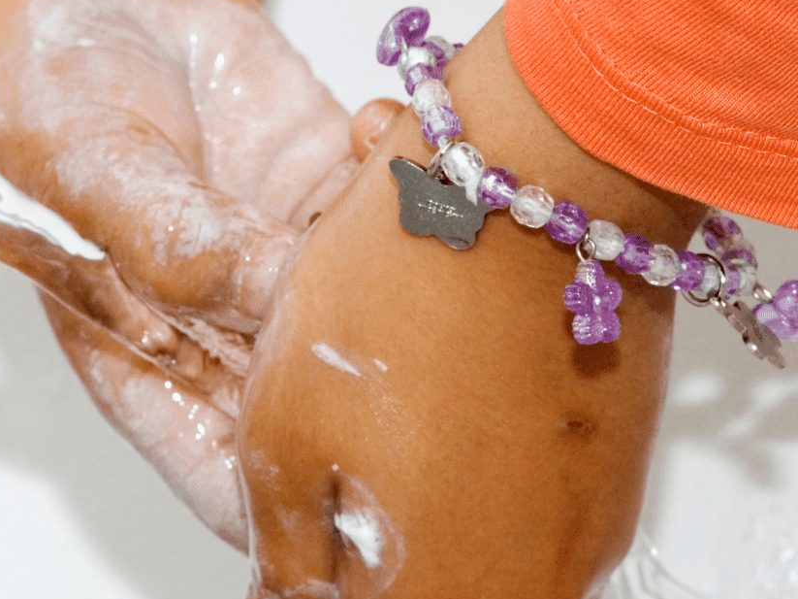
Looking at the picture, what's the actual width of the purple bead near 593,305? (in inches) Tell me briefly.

Around 0.3 inches, I'd say.

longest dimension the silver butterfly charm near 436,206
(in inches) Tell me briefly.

0.6 inches, roughly.

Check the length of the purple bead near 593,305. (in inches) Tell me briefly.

Probably 0.4 inches.

